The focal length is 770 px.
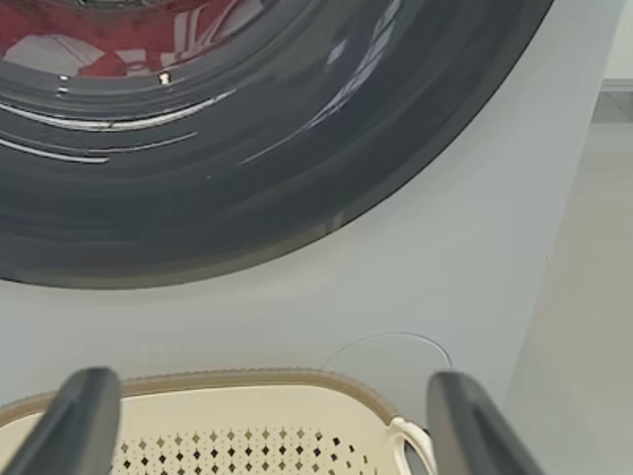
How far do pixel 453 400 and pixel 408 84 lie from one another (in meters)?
0.33

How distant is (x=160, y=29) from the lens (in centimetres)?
46.4

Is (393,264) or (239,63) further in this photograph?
(393,264)

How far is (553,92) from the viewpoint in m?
0.47

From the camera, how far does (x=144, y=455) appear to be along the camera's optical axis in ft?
1.68

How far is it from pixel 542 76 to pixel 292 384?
0.24 meters

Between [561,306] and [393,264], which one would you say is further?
[561,306]

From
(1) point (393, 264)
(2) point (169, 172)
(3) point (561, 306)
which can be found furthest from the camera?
(3) point (561, 306)

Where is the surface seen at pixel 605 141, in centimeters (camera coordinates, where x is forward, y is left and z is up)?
(116.8, -42.1, 13.7)

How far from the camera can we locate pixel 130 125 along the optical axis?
1.415ft

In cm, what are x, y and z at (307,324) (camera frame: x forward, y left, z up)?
(53.8, 0.7, -6.2)

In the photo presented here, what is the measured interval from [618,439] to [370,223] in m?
0.34

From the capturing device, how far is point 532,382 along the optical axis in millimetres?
727

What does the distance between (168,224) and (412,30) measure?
6.40 inches

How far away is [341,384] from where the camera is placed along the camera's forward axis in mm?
501

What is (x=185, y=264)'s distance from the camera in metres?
0.44

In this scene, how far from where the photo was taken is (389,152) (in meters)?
0.42

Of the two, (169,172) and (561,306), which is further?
(561,306)

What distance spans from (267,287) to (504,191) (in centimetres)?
16.4

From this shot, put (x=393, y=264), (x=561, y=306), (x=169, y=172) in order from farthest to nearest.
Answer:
(x=561, y=306), (x=393, y=264), (x=169, y=172)

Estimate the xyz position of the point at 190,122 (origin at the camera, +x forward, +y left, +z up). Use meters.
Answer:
(0.427, 0.069, 0.061)

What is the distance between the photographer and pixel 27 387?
527 mm

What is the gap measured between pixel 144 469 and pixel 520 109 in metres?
0.34
